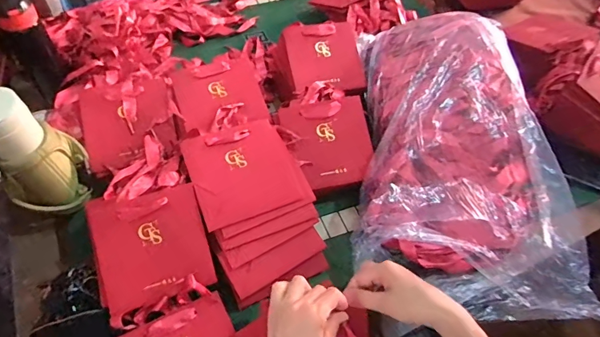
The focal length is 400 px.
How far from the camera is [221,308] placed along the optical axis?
0.534m

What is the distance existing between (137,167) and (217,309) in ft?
0.784

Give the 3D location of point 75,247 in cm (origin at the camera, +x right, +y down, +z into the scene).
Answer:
(-35.0, 12.3, 61.1)

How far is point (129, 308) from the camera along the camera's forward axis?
1.667 feet

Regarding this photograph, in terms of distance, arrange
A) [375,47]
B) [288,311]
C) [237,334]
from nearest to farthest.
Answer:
1. [288,311]
2. [237,334]
3. [375,47]

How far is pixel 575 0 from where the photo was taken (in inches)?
39.98

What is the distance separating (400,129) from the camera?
0.627m

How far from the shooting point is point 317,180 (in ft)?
2.090

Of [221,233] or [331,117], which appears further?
[331,117]

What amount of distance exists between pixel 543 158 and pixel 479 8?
22.48 inches

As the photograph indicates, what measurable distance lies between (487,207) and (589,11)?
72.9cm

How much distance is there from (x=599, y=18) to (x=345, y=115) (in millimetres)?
766

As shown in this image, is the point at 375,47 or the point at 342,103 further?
the point at 375,47

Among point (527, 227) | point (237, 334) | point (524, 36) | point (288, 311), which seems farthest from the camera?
point (524, 36)

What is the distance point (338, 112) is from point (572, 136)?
39.5 cm

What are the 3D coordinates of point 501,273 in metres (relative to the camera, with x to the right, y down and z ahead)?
(0.278, 0.145, 0.573)

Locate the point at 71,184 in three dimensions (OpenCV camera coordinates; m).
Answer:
(-0.347, 0.024, 0.591)

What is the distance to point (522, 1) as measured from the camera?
950 mm

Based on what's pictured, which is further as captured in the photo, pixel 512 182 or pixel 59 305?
pixel 512 182

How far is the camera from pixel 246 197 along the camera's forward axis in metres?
0.561

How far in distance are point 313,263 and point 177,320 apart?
0.197m

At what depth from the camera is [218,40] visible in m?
0.892

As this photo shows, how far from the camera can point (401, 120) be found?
63.5cm
